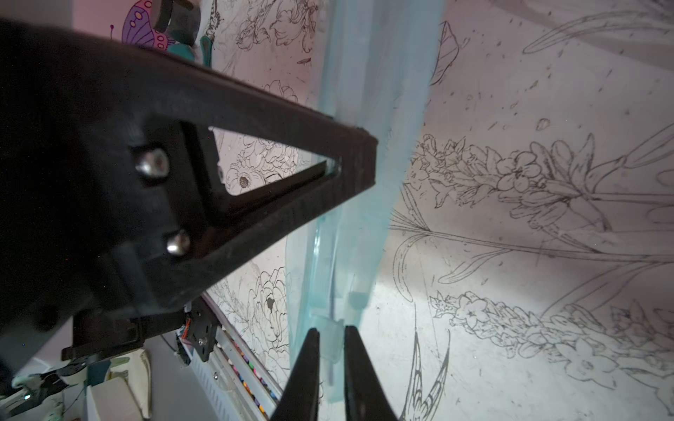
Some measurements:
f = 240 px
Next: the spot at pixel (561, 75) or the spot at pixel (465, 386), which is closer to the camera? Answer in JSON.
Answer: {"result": "spot at pixel (561, 75)"}
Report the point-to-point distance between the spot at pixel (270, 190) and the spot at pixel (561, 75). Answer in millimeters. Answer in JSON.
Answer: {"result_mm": 166}
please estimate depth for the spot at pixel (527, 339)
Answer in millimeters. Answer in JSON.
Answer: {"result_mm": 134}
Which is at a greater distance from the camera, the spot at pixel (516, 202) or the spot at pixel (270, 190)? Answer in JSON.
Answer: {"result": "spot at pixel (516, 202)"}
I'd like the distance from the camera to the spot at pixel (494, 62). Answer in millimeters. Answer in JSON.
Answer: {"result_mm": 148}
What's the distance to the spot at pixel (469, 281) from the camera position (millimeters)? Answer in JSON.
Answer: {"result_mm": 153}
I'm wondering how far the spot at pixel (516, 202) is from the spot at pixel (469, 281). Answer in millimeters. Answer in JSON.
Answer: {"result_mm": 53}
